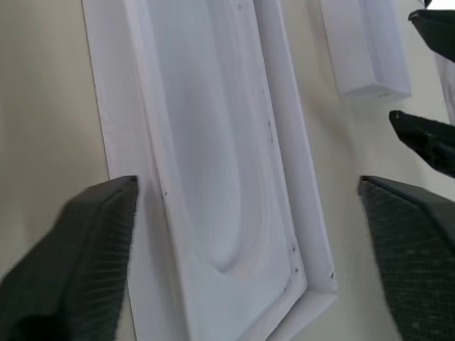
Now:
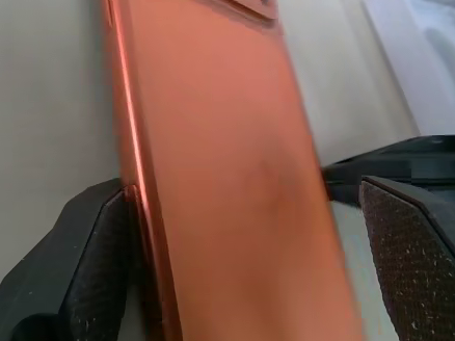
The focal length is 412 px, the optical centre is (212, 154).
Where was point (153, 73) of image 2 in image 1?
out of view
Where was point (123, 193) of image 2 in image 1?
on the gripper
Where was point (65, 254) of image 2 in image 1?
on the gripper
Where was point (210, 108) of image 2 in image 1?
out of view
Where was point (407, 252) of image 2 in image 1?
on the gripper
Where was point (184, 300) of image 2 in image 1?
out of view
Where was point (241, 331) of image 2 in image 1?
out of view
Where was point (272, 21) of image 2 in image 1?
out of view
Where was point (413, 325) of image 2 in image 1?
on the gripper
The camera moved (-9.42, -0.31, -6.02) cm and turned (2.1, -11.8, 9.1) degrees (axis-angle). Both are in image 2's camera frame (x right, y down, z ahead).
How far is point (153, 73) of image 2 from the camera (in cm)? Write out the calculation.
Same point in image 1: out of view, so can't triangulate
Depth ~ 10.1 cm
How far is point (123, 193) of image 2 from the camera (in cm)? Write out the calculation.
Same point in image 1: it moves with the camera, so can't triangulate
Depth ~ 8.9 cm
